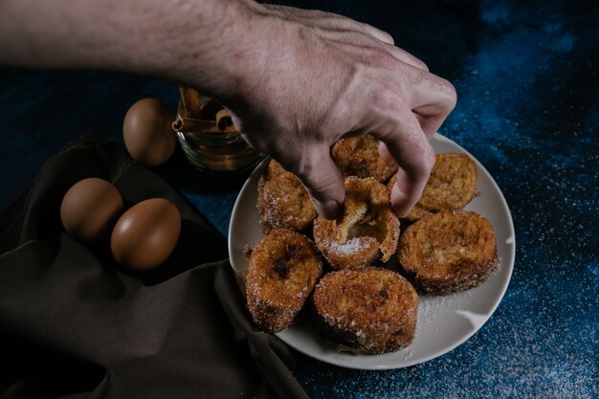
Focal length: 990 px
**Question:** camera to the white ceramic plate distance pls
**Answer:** approx. 714mm

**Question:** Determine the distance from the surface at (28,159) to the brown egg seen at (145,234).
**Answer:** approx. 162mm

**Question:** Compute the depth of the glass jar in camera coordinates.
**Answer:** approx. 772mm

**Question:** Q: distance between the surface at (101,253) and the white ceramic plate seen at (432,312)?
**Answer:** approx. 256mm

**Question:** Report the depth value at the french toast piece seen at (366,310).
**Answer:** approx. 688mm

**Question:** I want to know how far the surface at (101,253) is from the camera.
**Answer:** approx. 760mm

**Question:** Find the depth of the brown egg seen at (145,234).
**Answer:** approx. 725mm

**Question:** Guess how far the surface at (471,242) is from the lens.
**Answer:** approx. 717mm

